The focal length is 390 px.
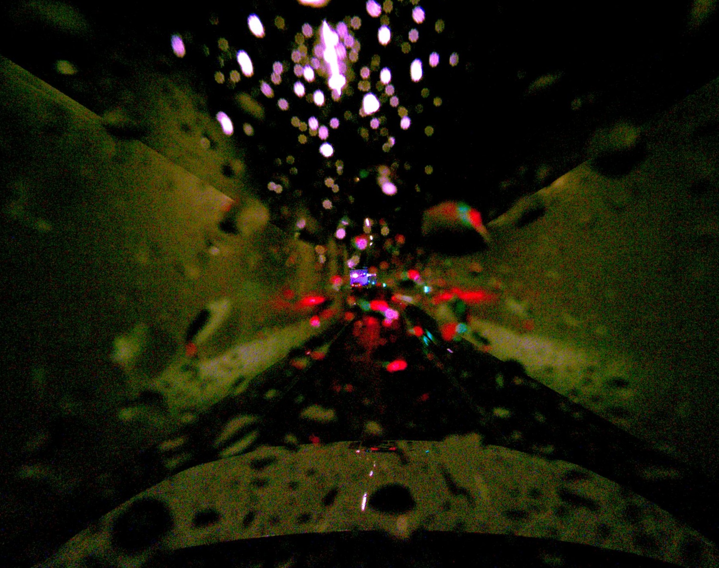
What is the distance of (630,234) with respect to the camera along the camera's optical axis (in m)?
3.82

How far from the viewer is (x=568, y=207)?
201 inches

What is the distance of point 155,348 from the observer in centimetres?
408

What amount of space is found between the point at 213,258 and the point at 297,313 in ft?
17.6

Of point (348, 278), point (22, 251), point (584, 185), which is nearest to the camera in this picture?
point (22, 251)

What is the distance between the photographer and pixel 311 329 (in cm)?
1289

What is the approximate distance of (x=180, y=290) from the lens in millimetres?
4632

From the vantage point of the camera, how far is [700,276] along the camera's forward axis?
297 cm

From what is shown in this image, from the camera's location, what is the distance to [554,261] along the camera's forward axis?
18.1 ft

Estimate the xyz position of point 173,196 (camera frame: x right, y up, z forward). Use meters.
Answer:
(-2.11, 0.98, 4.58)

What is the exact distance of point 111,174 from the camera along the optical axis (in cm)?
357

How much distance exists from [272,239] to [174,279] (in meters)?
4.39

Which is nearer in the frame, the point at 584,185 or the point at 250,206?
the point at 584,185

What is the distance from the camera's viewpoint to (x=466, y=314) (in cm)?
1152

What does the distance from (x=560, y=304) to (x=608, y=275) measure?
1254 millimetres

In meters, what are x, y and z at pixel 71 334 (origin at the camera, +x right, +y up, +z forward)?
(-2.16, -0.37, 3.02)

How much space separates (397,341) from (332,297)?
7.62 m

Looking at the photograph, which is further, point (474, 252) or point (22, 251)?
point (474, 252)

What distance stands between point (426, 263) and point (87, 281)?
19.2 meters

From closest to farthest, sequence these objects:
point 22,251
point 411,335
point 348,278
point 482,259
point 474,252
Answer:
point 22,251 < point 482,259 < point 474,252 < point 411,335 < point 348,278

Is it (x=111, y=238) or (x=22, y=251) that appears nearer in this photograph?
(x=22, y=251)

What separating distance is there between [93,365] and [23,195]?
1.34 m

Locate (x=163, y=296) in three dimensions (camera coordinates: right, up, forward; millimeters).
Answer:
(-2096, -131, 4294)
